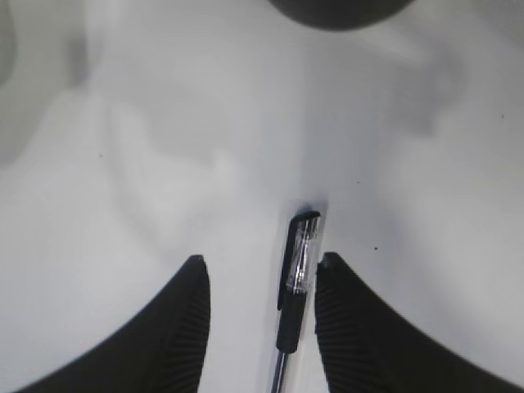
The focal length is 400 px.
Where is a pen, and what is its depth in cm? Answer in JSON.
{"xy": [300, 245], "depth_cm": 17.6}
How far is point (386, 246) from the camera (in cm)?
17.4
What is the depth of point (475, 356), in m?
0.174
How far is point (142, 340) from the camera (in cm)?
7.5
